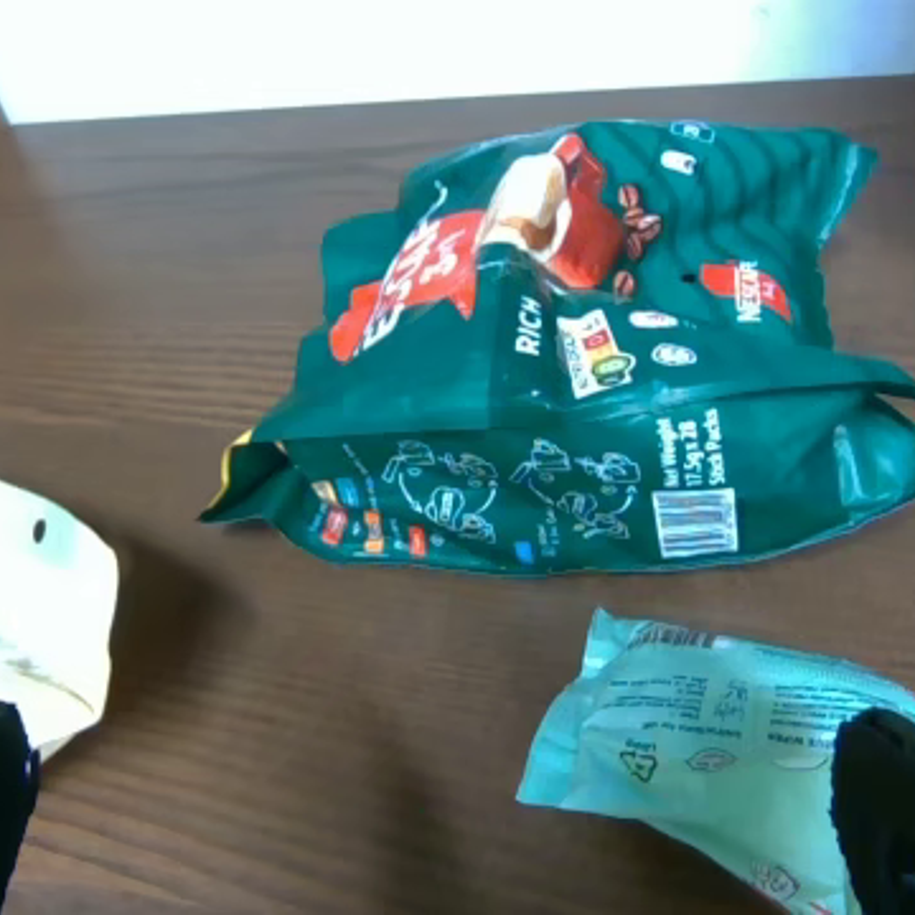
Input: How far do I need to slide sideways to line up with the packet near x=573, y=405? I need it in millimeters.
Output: 41 mm right or so.
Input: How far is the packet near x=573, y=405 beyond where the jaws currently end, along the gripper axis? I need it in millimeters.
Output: Around 144 mm to go.
